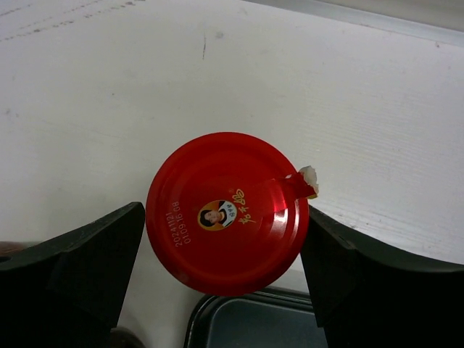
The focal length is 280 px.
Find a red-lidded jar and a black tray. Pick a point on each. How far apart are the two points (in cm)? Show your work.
Red-lidded jar: at (228, 208), depth: about 11.1 cm
Black tray: at (270, 318), depth: about 22.8 cm
Gap in the image plane: about 10.8 cm
Depth gap = 22.8 - 11.1 = 11.7 cm
Total distance = sqrt(gap in the image plane^2 + depth gap^2) = sqrt(10.8^2 + 11.7^2) = 15.9 cm
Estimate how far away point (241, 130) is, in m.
0.26
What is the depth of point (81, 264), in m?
0.09
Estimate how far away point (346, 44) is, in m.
0.28
